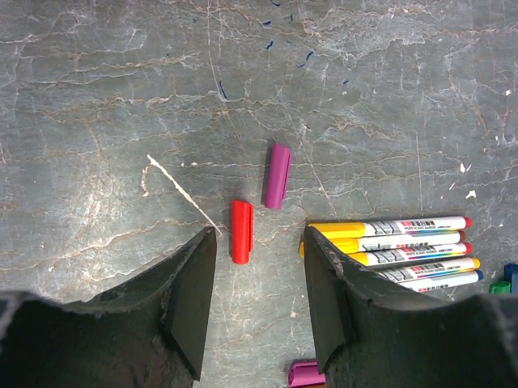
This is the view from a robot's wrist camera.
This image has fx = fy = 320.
> Ignore everything else; how wide is the loose purple cap at (277,166)?
1.3 cm.
> For my lab report, what is the width of the loose red cap at (241,231)?
1.4 cm.
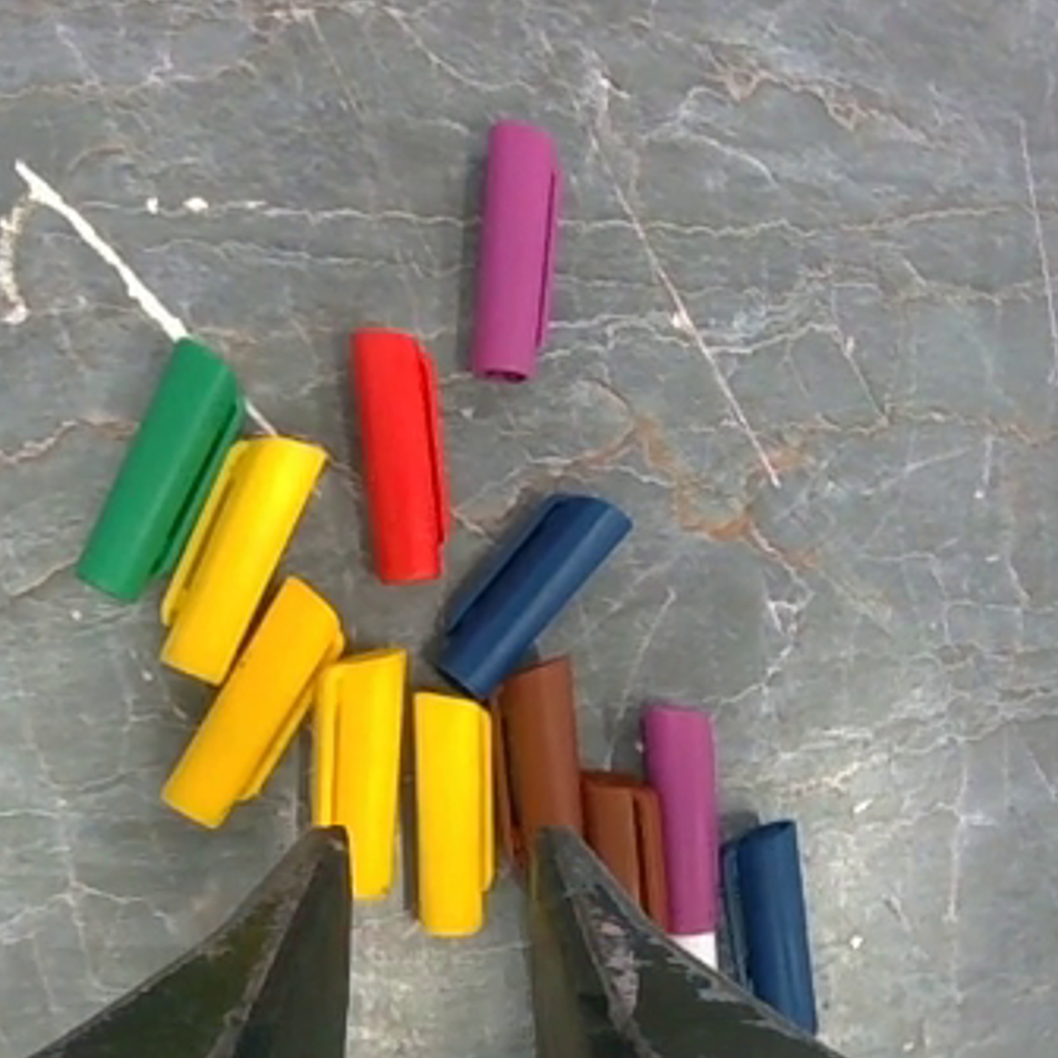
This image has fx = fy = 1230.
> Ignore everything else; how wide is the green cap at (165,467)?
1.4 cm.
> For my lab report, what is the width of the dark blue cap at (530,593)?
1.4 cm.
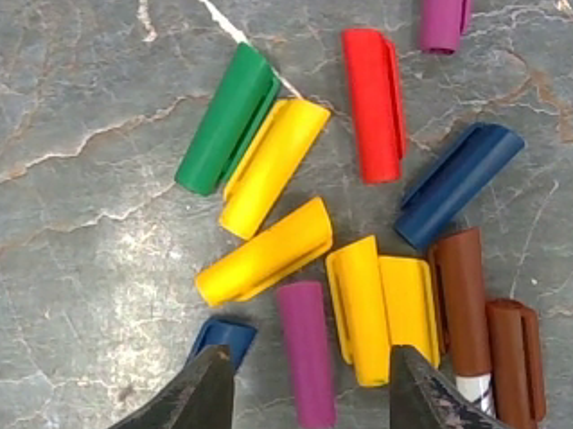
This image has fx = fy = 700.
> Ignore everything else; how wide is one of the pen caps?
1.4 cm.
